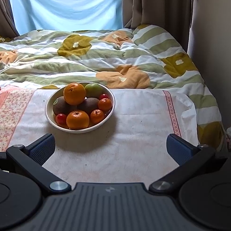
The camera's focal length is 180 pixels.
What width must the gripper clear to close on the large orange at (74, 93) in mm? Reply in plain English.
The real-world width of the large orange at (74, 93) is close to 62 millimetres.
